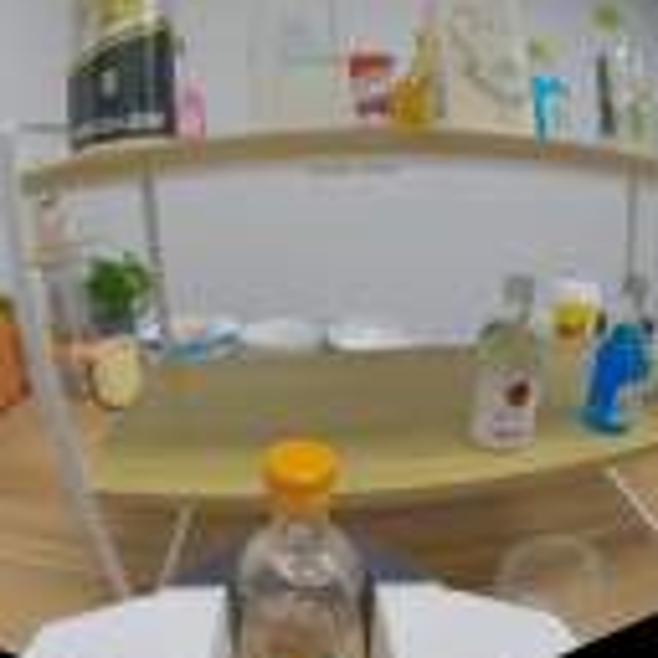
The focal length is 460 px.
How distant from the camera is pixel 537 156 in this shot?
0.169 meters

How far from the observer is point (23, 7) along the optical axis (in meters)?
0.928

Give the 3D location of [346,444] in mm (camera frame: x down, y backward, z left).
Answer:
(68, -258, -11)

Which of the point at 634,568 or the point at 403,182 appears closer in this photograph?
the point at 634,568

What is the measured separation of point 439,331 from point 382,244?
0.512 metres

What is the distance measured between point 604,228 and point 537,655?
252.9 cm

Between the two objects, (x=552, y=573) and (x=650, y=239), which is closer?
(x=552, y=573)

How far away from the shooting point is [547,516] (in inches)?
15.10

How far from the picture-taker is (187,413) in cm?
29.7

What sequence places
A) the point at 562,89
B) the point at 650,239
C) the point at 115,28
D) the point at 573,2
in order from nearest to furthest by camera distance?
the point at 115,28
the point at 562,89
the point at 573,2
the point at 650,239

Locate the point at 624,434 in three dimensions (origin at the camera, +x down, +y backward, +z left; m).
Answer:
(0.068, -0.239, -0.194)

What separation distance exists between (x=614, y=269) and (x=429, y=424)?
7.951 ft

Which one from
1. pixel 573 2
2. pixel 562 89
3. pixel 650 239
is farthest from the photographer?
pixel 650 239

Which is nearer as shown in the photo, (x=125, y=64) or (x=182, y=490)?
(x=125, y=64)

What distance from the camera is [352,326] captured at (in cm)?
69.7

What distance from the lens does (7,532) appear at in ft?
1.130

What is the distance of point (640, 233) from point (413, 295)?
1444mm

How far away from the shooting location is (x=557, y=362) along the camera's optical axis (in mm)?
357

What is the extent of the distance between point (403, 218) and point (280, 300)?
0.678 meters

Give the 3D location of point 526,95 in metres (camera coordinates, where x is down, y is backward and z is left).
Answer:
(-0.109, -0.175, -0.096)

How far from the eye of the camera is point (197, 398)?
318mm

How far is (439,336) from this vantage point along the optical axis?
7.066ft

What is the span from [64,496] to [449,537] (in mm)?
412
